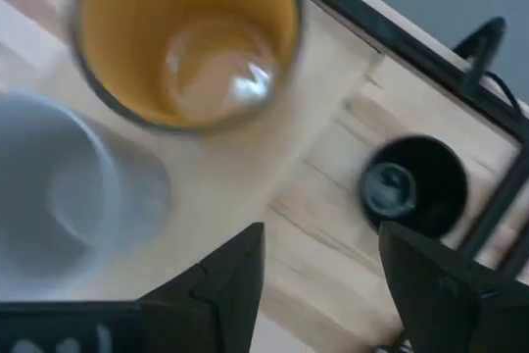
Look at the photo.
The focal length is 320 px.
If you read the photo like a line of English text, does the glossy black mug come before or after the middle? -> after
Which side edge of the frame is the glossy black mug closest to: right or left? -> right
